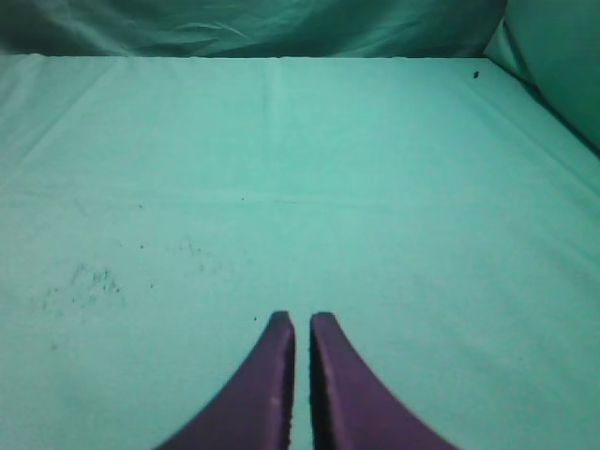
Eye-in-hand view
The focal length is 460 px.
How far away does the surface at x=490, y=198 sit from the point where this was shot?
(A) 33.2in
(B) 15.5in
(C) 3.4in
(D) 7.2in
B
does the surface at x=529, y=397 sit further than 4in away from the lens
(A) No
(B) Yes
B
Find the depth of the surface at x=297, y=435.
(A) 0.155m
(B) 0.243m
B
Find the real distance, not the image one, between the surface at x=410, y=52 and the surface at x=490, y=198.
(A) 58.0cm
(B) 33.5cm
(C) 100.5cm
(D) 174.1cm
B
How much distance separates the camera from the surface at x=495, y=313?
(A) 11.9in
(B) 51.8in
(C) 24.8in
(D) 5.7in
A
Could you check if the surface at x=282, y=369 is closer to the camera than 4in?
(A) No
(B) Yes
B
